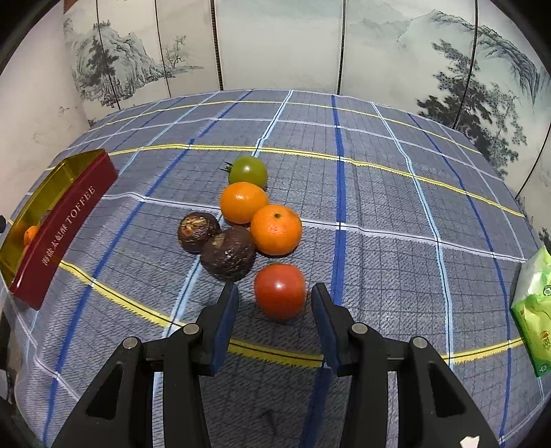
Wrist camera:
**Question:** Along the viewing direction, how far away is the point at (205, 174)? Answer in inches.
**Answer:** 9.0 inches

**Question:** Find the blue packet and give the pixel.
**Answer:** There isn't a blue packet in this view.

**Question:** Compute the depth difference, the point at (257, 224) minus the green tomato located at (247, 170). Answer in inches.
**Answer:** -1.2 inches

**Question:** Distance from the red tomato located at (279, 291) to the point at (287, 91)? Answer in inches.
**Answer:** 20.4 inches

